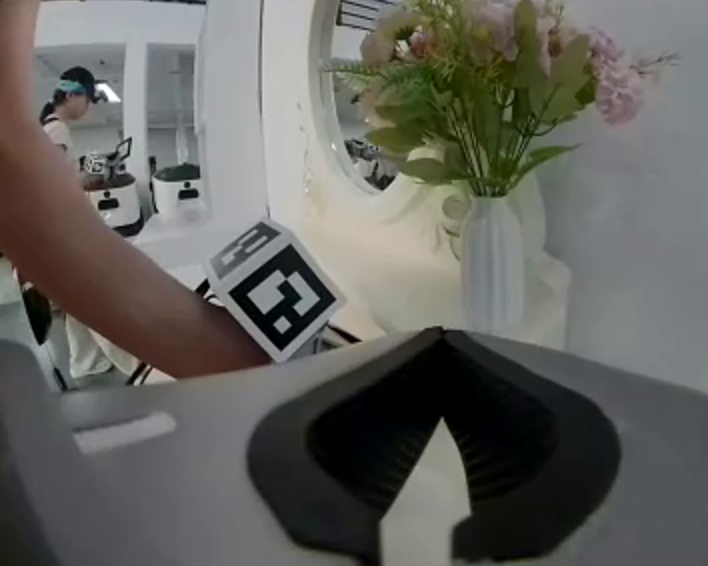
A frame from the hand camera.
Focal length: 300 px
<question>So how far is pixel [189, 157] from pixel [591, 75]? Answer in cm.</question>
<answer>I'd say 482.2 cm.</answer>
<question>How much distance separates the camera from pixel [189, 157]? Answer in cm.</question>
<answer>Roughly 396.0 cm from the viewpoint.</answer>
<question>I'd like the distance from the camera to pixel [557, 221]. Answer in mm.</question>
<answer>That's 279 mm.</answer>
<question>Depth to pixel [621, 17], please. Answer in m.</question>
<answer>I'd estimate 0.128 m.</answer>
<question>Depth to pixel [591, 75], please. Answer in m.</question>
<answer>It's about 0.123 m away.</answer>
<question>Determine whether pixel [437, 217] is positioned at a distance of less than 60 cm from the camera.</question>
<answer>yes</answer>
